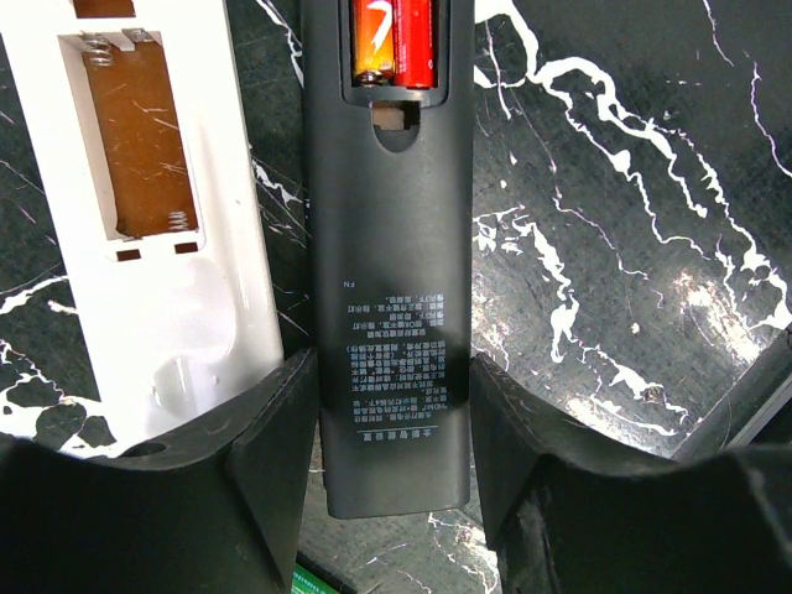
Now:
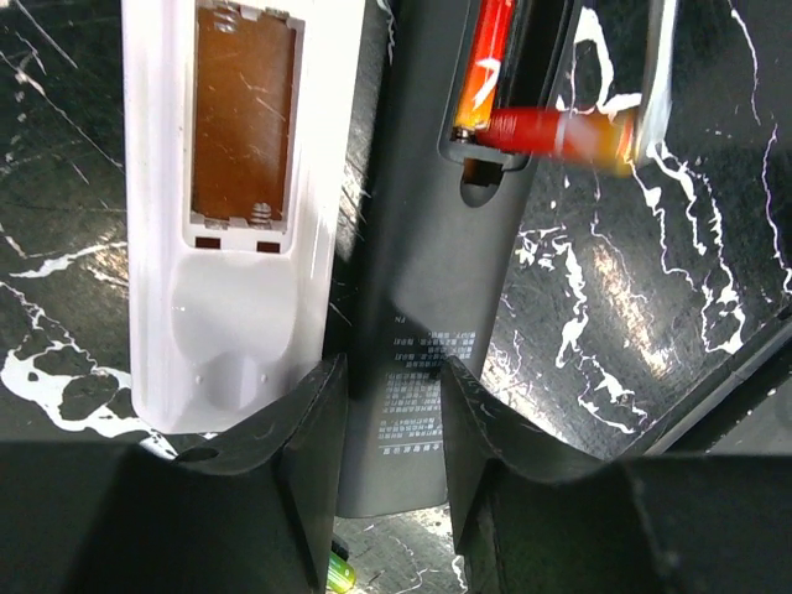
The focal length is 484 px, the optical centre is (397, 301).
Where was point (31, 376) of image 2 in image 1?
[6, 410]
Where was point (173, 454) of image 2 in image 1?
on the gripper
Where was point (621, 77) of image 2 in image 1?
[548, 44]
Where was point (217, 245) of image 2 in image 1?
[137, 256]
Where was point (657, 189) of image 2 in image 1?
[625, 153]
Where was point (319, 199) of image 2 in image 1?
[228, 201]
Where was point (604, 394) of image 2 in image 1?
[623, 389]
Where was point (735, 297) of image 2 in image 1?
[765, 262]
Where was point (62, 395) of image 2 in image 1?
[35, 426]
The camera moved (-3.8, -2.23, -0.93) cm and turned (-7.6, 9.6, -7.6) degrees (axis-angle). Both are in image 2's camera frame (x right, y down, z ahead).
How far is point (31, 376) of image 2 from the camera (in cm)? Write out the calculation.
In image 1: (6, 410)
Lens distortion: small
Without the rotation = (6, 410) rotated by (7.6, -9.6, 7.6) degrees = (-152, 291)
Parallax in x = -152 - 31 = -183 px
Pixels from centre = -152 - 397 = -549 px
Depth = (focal length × move right - pixels from centre × move ahead) / parallax = (484 × (-3.8) - (-549) × (-0.93)) / (-183) = (-1839.2 - 510.57) / (-183) = -2349.77 / (-183) = 12.8 cm
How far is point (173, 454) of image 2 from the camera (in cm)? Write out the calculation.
In image 1: it moves with the camera, so can't triangulate
Depth by eye ≈ 3.4 cm
